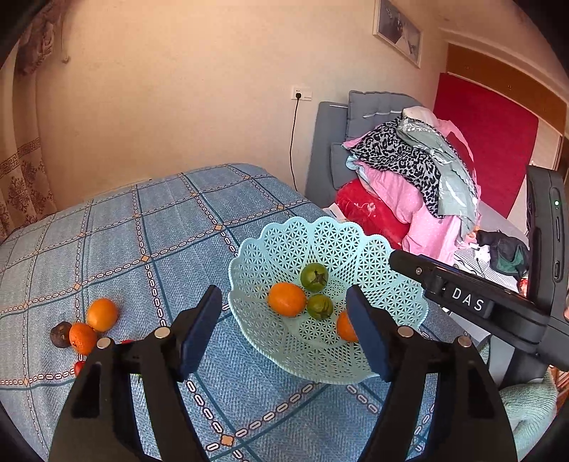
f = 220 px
Question: Less than 60 cm from the camera: is that where the point at [264, 133] is?
[a] Yes
[b] No
Answer: [b] No

Question: Check whether the point at [215, 93] lies at a greater depth than the point at [290, 88].
[a] Yes
[b] No
Answer: [b] No

Question: Which lies at the greater depth: the point at [156, 229] or the point at [353, 140]?
[a] the point at [156, 229]
[b] the point at [353, 140]
Answer: [b] the point at [353, 140]

